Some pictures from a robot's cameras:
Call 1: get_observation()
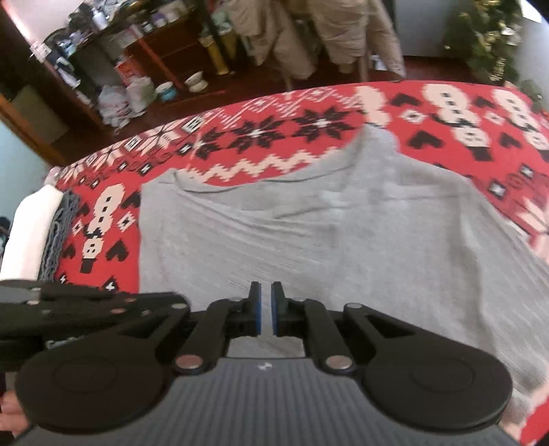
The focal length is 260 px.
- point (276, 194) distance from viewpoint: 24 centimetres
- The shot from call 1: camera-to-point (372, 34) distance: 66 centimetres
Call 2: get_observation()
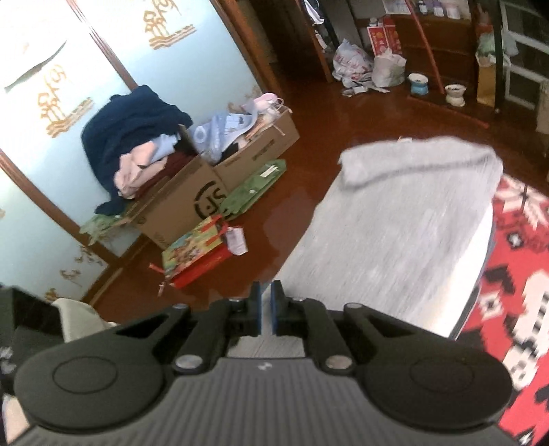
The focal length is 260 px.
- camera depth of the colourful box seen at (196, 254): 100 centimetres
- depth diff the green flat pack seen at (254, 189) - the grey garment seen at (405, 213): 102 centimetres
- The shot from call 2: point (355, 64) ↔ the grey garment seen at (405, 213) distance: 178 centimetres
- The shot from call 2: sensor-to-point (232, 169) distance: 115 centimetres
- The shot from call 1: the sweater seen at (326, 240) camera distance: 19 centimetres
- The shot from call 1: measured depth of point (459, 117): 22 centimetres
